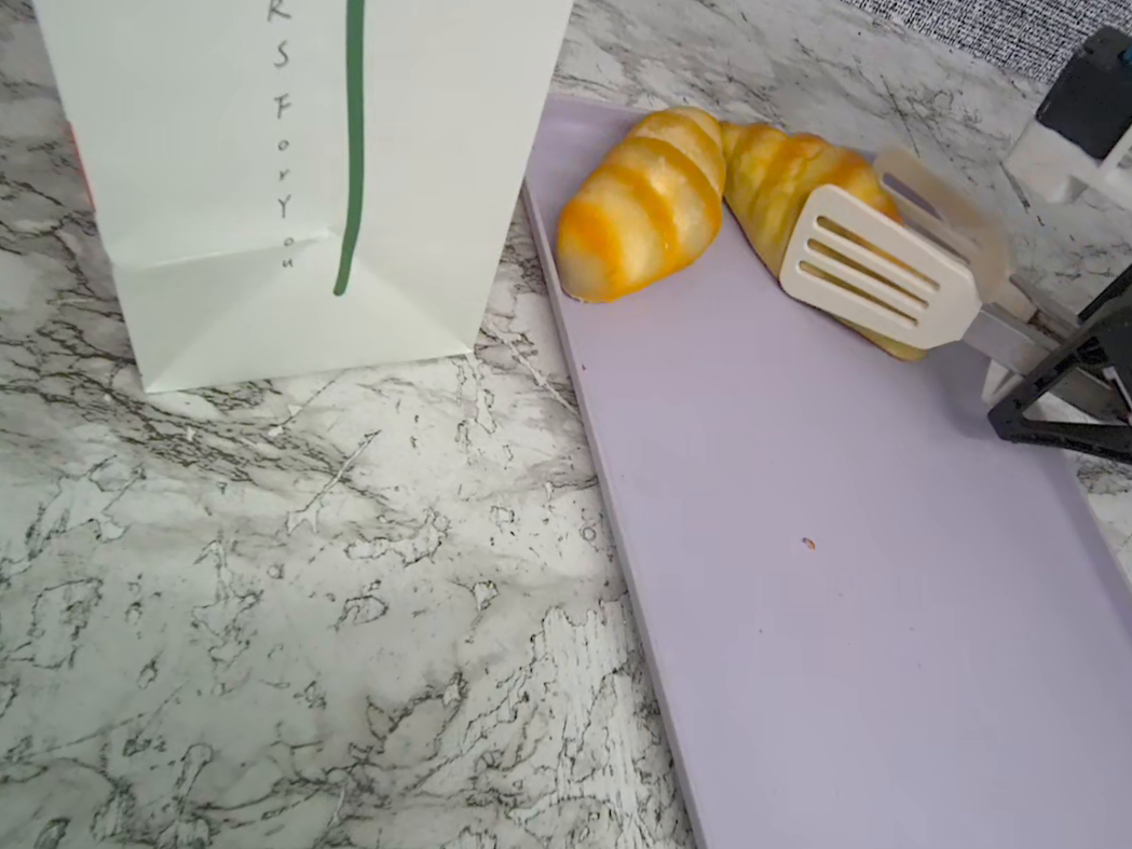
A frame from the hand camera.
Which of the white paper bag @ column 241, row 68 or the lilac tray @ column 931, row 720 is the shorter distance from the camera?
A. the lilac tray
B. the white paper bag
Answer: B.
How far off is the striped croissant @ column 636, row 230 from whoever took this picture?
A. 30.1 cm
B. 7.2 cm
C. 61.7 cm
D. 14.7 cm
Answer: A.
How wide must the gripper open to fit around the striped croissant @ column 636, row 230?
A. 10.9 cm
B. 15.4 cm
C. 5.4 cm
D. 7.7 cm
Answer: C.
